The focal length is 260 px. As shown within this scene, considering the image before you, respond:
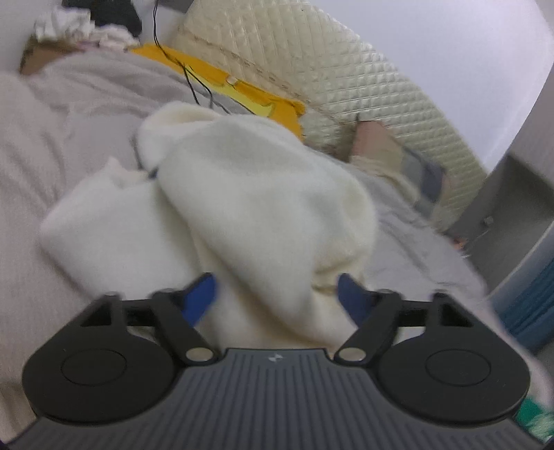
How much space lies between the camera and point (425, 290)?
50.5 cm

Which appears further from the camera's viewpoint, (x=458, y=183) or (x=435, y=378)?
(x=458, y=183)

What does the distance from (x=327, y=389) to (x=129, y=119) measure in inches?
19.09

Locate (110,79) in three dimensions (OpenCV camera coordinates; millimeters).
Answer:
(-365, -301, 427)

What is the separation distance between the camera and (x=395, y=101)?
1.015 m

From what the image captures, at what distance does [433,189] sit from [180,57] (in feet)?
4.074

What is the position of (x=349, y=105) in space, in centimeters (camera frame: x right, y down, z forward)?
(31.5, -48.1, 102.8)

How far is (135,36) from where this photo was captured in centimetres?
79.5

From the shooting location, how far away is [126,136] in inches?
13.88

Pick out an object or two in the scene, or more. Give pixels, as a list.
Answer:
- bed [52, 138]
- cream sweater [242, 208]

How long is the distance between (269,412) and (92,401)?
0.043 meters

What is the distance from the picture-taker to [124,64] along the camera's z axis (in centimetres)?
45.5

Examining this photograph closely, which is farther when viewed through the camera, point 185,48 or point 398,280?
point 185,48

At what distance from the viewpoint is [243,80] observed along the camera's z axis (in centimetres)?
93.3

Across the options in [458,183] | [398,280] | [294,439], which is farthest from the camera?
[458,183]

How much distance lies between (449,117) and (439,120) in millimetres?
146

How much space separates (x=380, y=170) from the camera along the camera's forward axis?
3.101 feet

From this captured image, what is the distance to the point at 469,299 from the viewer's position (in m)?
0.692
